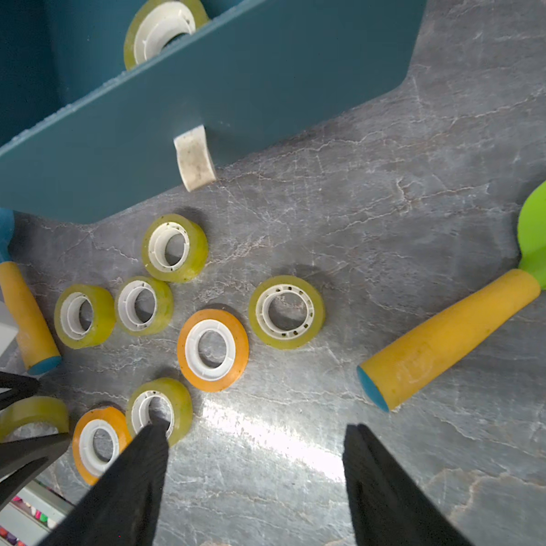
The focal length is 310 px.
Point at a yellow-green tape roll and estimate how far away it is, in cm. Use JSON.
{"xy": [171, 225], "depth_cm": 23.5}
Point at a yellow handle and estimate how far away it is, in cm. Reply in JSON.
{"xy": [401, 369], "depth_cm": 15.6}
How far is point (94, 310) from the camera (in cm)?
24.6
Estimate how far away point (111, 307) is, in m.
0.257
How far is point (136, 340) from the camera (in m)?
0.251
